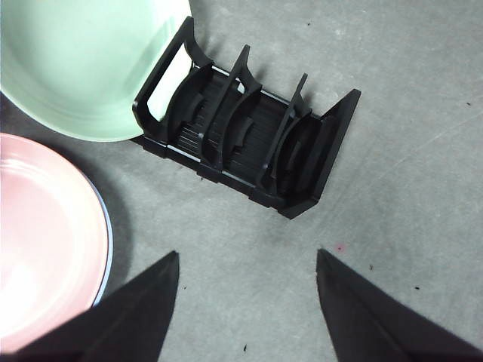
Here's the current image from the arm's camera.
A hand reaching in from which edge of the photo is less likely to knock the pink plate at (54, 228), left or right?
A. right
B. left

A

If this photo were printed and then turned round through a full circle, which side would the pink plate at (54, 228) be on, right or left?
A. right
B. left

B

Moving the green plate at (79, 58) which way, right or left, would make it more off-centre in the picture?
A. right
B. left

B

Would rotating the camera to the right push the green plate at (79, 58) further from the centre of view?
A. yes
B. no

A

